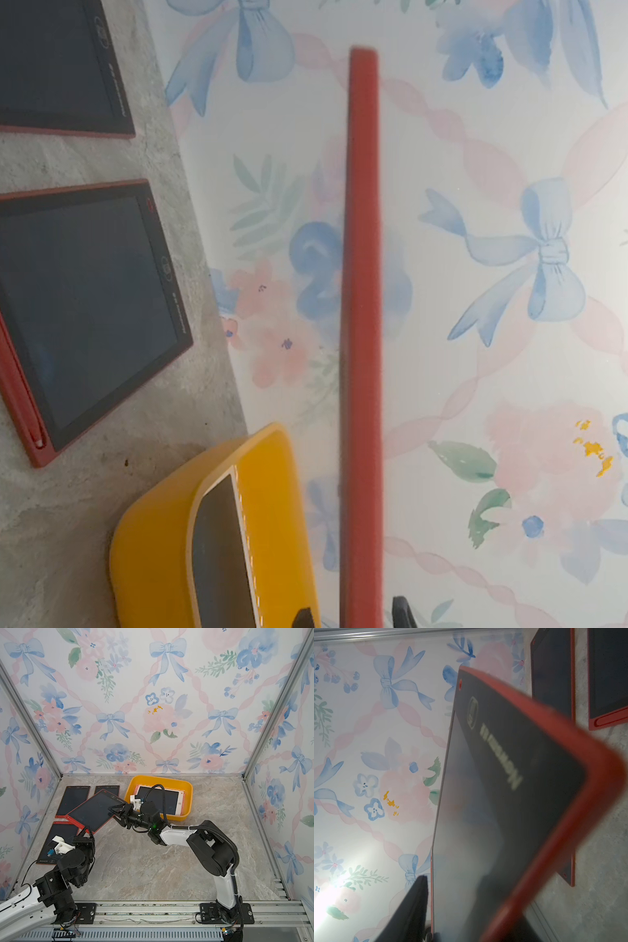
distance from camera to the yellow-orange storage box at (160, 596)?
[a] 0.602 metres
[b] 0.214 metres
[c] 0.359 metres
[c] 0.359 metres
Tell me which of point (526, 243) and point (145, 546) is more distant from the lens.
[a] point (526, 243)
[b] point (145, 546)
[a] point (526, 243)
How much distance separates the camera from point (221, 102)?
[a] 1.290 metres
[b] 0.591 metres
[b] 0.591 metres
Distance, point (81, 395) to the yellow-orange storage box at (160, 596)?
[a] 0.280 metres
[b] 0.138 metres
[b] 0.138 metres
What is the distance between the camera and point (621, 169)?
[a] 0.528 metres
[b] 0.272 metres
[a] 0.528 metres
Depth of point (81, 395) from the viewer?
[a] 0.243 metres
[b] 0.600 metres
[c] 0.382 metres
[c] 0.382 metres
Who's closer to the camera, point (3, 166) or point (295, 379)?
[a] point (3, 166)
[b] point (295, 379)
[a] point (3, 166)
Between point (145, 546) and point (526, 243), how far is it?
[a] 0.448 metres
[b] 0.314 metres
[a] 0.448 metres
